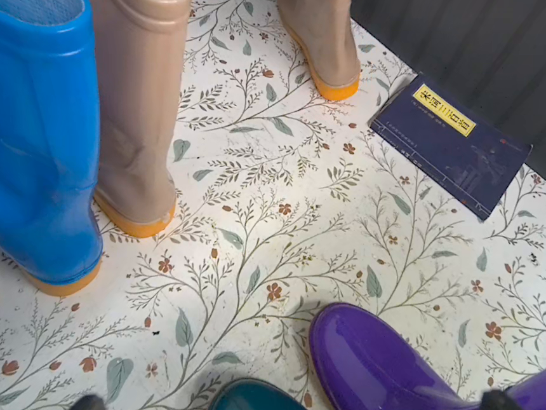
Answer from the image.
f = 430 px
Input: Which way, left or right, should the robot turn its wrist to bring the dark blue book at (456, 148) to the middle of the picture?
(A) left
(B) right
Output: (B) right
Input: Looking at a transparency of this image from its reverse side, is the dark blue book at (456, 148) to the left or right?
(A) right
(B) left
Output: (B) left
